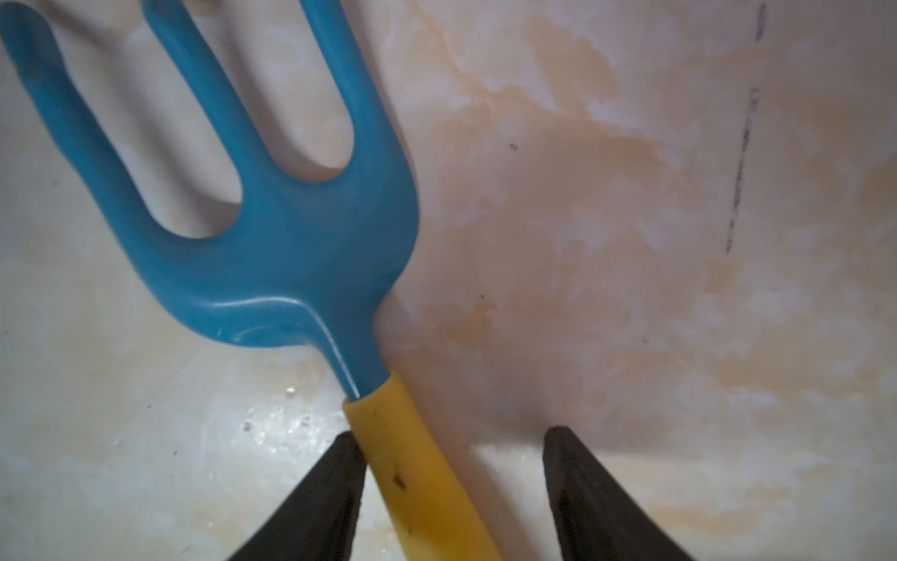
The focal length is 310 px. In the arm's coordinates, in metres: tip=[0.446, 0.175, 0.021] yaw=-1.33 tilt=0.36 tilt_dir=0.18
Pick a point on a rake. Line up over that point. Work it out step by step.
Rake: pixel (291, 253)
Spot straight below the gripper: (452, 456)
Gap right in the picture ≈ -0.043 m
Gap up in the picture ≈ 0.057 m
Picture right, in the arm's axes = (cos(yaw), sin(yaw)) = (cos(-1.33), sin(-1.33)) = (0.238, -0.971)
Picture up, in the arm's axes = (-sin(yaw), cos(yaw)) = (0.971, 0.238)
Move = gap right × picture right + gap up × picture up = -0.043 × (0.238, -0.971) + 0.057 × (0.971, 0.238) = (0.045, 0.055) m
New position = tip + move = (0.446, 0.175) + (0.045, 0.055) = (0.491, 0.230) m
Length of the move = √(0.045² + 0.055²) = 0.071 m
Lined up already (within 0.02 m)? 0.071 ≥ 0.02, so no
